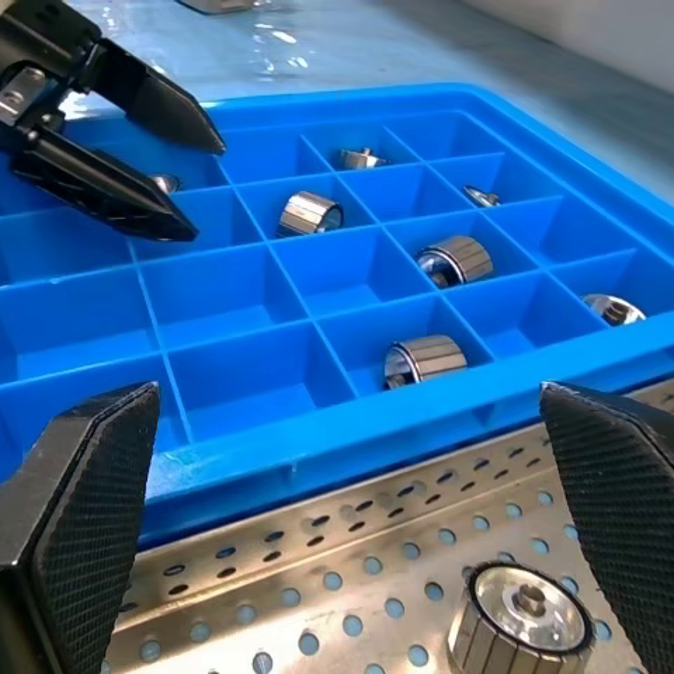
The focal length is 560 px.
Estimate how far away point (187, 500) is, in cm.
13.8
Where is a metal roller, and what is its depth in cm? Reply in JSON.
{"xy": [414, 361], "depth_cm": 19.6}
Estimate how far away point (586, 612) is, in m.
0.148
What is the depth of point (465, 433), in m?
0.171
